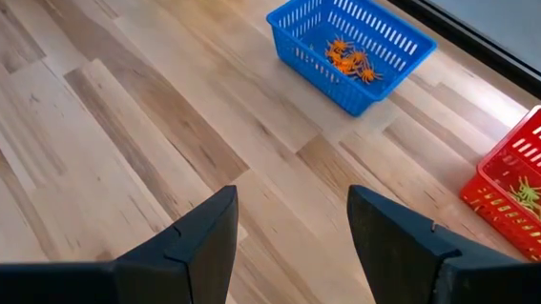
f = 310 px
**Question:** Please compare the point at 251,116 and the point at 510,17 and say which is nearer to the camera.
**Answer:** the point at 251,116

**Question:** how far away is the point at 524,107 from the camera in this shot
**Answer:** approximately 14.4in

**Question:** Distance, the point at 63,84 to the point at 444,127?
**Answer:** approximately 17.1in

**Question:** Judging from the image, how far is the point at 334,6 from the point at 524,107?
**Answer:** approximately 10.2in

